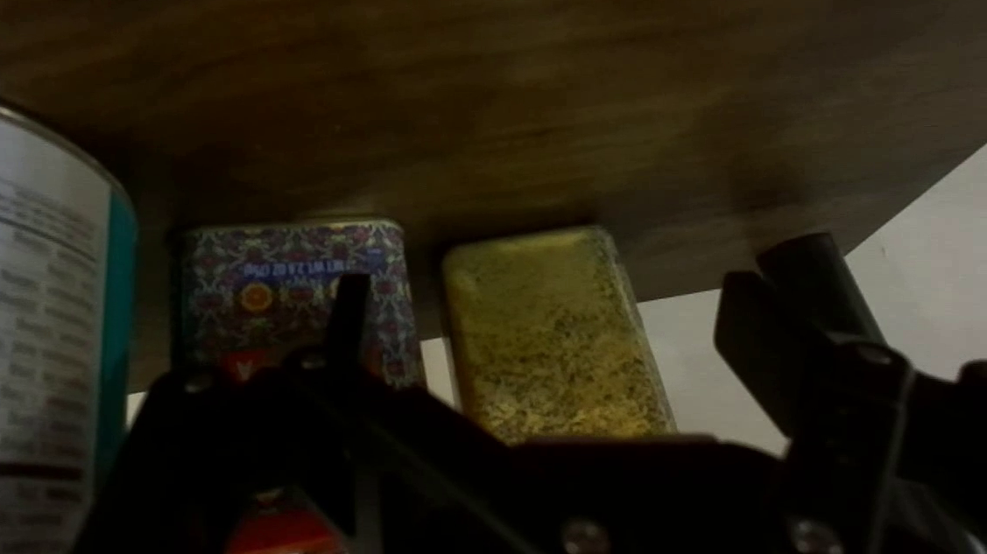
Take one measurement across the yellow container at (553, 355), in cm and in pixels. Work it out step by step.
Real span: about 5.6 cm
Opposite edges: (453, 354), (642, 327)
Span in pixels = sqrt((642 - 453)^2 + (354 - 327)^2) = 191 px
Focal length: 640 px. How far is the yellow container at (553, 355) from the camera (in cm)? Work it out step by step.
Distance = focal length * real span / span in pixels = 640 * 5.6 / 191 = 18.8 cm
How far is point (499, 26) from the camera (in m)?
0.124
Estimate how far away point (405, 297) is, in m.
0.172
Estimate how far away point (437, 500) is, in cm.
8.2
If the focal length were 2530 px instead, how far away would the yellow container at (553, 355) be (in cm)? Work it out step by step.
Distance = focal length * real span / span in pixels = 2530 * 5.6 / 191 = 74.2 cm
